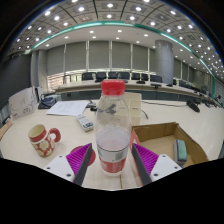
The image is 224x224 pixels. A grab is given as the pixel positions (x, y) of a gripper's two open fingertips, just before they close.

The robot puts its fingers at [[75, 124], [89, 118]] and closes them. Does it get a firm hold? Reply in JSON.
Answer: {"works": true}

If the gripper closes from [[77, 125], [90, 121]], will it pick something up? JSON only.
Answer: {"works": true}

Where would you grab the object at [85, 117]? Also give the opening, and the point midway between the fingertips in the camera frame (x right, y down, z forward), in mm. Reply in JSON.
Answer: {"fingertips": [[76, 124], [89, 119]], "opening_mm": 76, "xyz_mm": [-145, 52, 412]}

